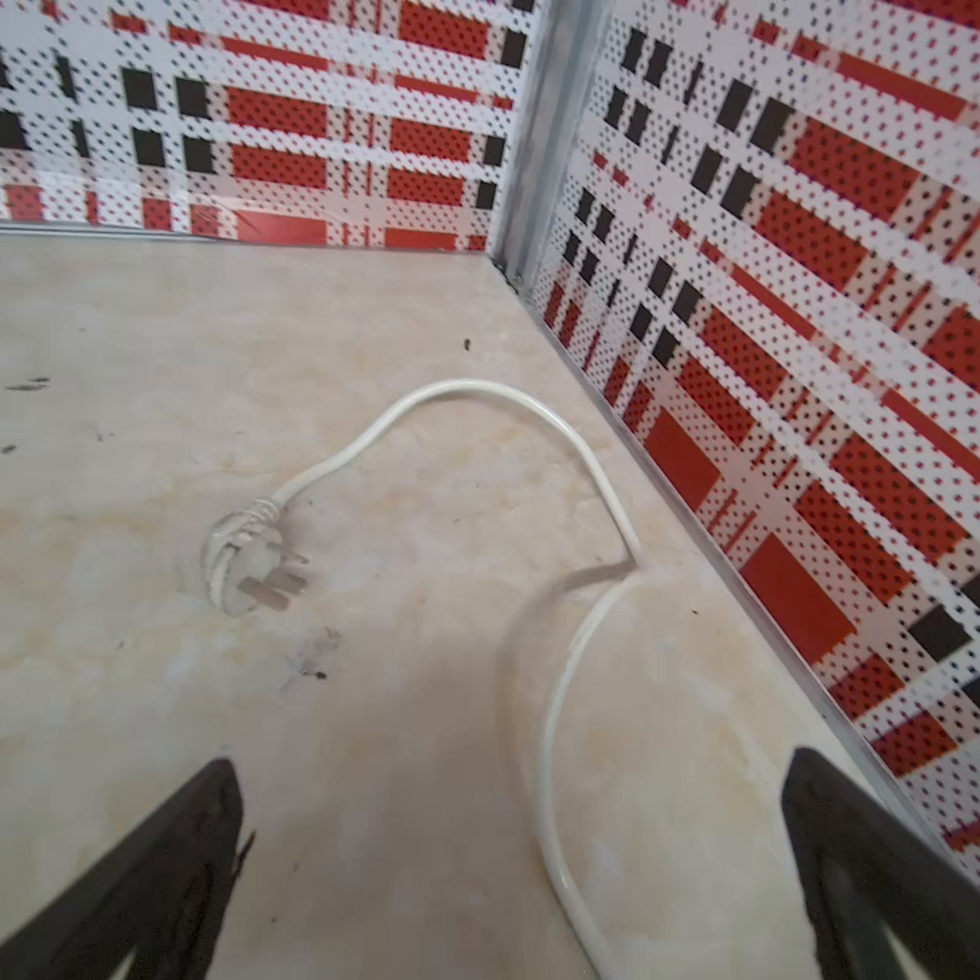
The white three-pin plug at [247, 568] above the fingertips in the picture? yes
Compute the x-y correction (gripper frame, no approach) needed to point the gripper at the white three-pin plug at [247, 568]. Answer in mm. left by 92 mm and down by 31 mm
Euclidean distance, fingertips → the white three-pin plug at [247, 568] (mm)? 143 mm
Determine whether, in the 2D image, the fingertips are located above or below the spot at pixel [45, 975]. above
